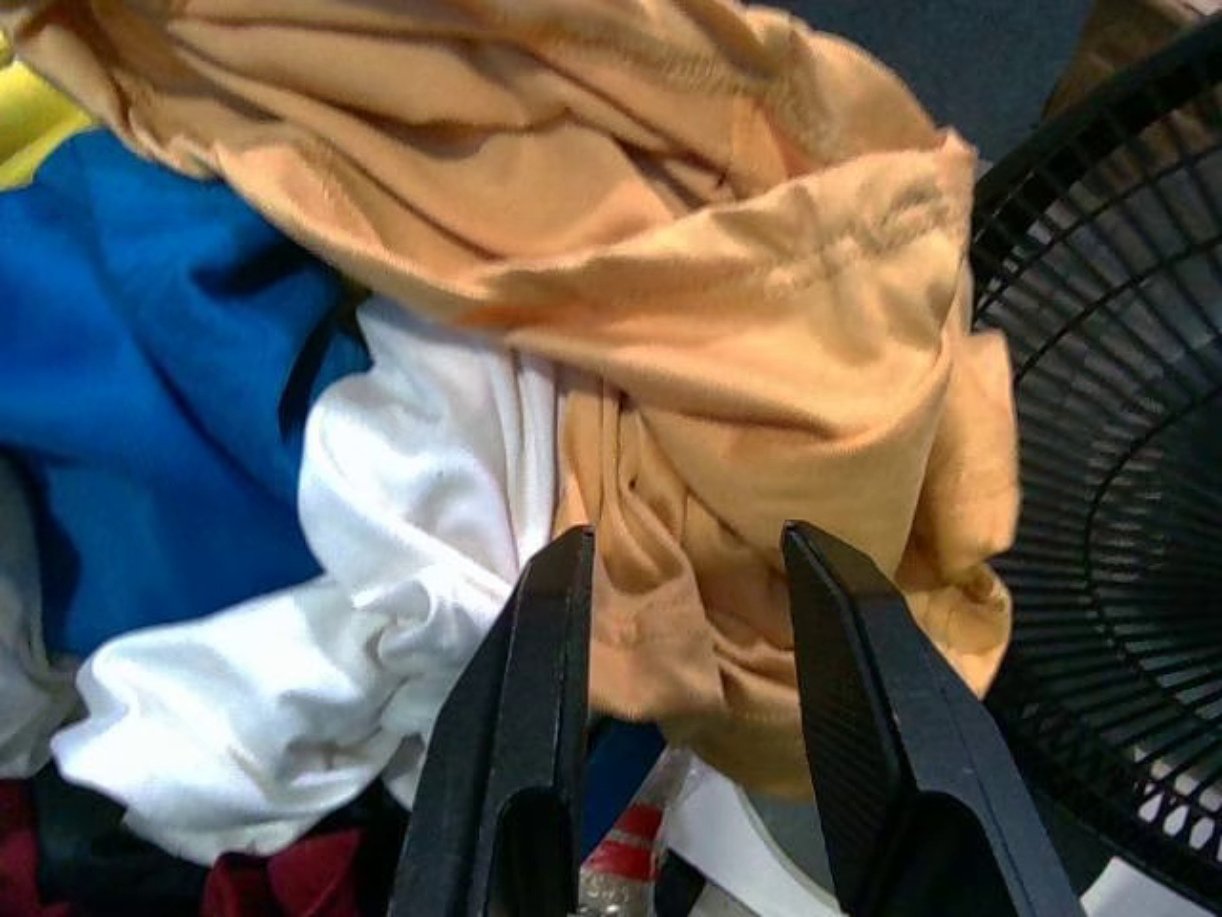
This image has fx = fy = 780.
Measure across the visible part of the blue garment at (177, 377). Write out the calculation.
Actual span ~ 8.5 cm
Edges: (125, 150), (230, 602)
Span in the image = sqrt((230 - 125)**2 + (602 - 150)**2) = 464 px
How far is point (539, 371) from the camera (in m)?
0.145
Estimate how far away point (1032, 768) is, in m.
0.296
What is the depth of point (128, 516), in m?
0.141
